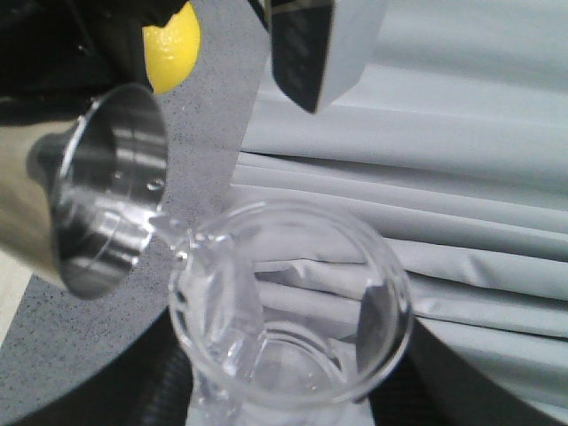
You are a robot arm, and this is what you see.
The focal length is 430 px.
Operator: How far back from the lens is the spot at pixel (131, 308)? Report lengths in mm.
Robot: 434
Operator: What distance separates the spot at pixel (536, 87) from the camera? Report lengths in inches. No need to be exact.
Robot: 26
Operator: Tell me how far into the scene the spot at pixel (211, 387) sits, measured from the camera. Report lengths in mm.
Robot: 88
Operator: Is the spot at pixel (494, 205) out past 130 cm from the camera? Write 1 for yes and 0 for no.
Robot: 0
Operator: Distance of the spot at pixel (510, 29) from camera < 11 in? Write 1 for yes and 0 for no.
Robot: 0
